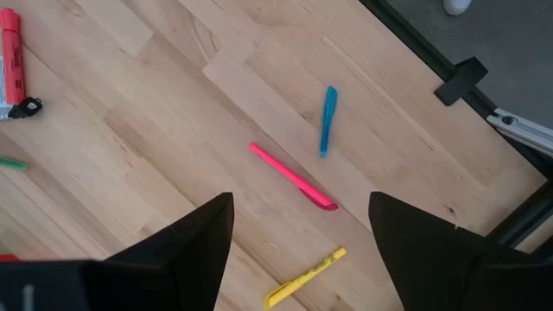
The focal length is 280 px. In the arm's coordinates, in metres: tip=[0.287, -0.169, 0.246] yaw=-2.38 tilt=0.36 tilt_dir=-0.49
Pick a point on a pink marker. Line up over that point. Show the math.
Pink marker: pixel (294, 178)
Spot straight below the gripper: (310, 170)
Offset right in the picture ≈ -0.020 m
Offset up in the picture ≈ -0.010 m
Picture right, in the arm's axes = (cos(yaw), sin(yaw)) = (cos(-2.38), sin(-2.38)) = (-0.724, -0.690)
Picture up, in the arm's axes = (-sin(yaw), cos(yaw)) = (0.690, -0.724)
Move = offset right × picture right + offset up × picture up = -0.020 × (-0.724, -0.690) + (-0.010) × (0.690, -0.724) = (0.008, 0.021) m
Target = tip + move = (0.287, -0.169) + (0.008, 0.021) = (0.295, -0.148) m
Length of the move = √(0.008² + 0.021²) = 0.022 m
Lined up to begin with (within 0.02 m)? 0.022 ≥ 0.02, so no
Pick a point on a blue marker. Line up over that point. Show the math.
Blue marker: pixel (327, 119)
Spot straight below the gripper: (310, 170)
Offset right in the picture ≈ 0.022 m
Offset up in the picture ≈ 0.065 m
Picture right, in the arm's axes = (cos(yaw), sin(yaw)) = (cos(-2.38), sin(-2.38)) = (-0.724, -0.690)
Picture up, in the arm's axes = (-sin(yaw), cos(yaw)) = (0.690, -0.724)
Move = offset right × picture right + offset up × picture up = 0.022 × (-0.724, -0.690) + 0.065 × (0.690, -0.724) = (0.029, -0.062) m
Target = tip + move = (0.287, -0.169) + (0.029, -0.062) = (0.316, -0.231) m
Length of the move = √(0.029² + (-0.062)²) = 0.068 m
Lined up to begin with (within 0.02 m)? 0.068 ≥ 0.02, so no
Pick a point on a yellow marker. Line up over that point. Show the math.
Yellow marker: pixel (304, 276)
Spot straight below the gripper: (310, 170)
Offset right in the picture ≈ -0.009 m
Offset up in the picture ≈ -0.142 m
Picture right, in the arm's axes = (cos(yaw), sin(yaw)) = (cos(-2.38), sin(-2.38)) = (-0.724, -0.690)
Picture up, in the arm's axes = (-sin(yaw), cos(yaw)) = (0.690, -0.724)
Move = offset right × picture right + offset up × picture up = -0.009 × (-0.724, -0.690) + (-0.142) × (0.690, -0.724) = (-0.091, 0.109) m
Target = tip + move = (0.287, -0.169) + (-0.091, 0.109) = (0.196, -0.060) m
Length of the move = √((-0.091)² + 0.109²) = 0.142 m
Lined up to begin with (within 0.02 m)? 0.142 ≥ 0.02, so no
